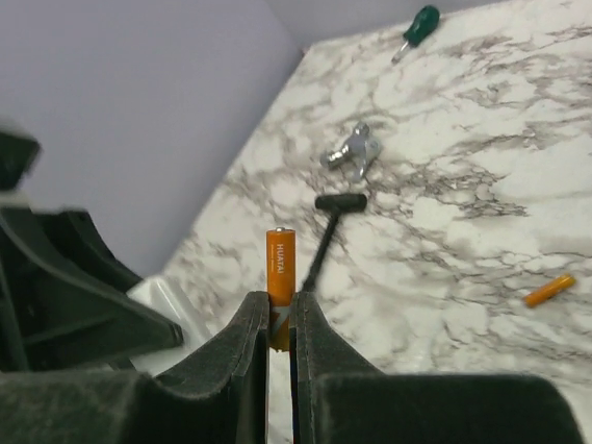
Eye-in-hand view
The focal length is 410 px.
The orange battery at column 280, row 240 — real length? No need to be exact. Approximately 0.04 meters
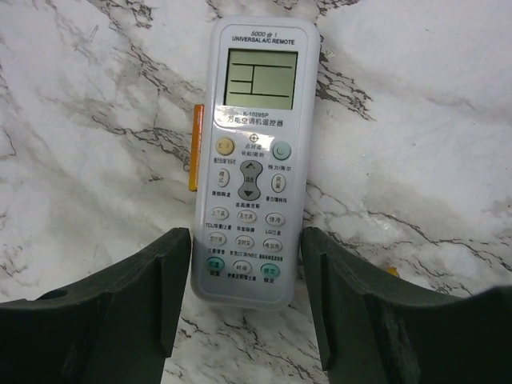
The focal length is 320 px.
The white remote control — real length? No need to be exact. Approximately 0.13 meters
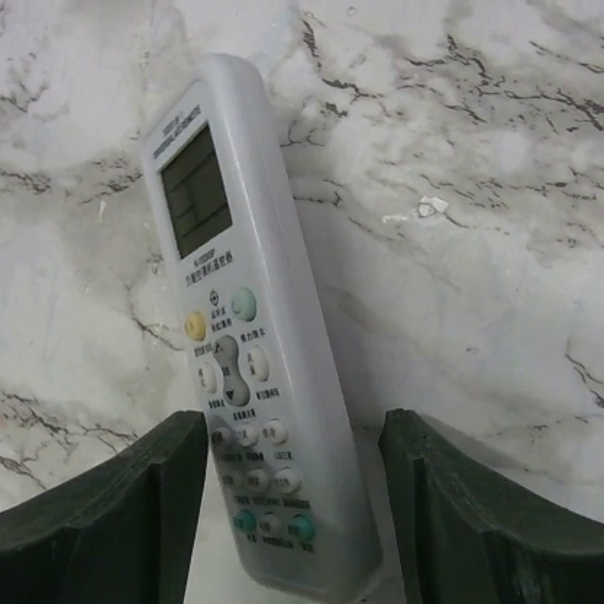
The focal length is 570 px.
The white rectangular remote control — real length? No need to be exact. Approximately 0.12 meters
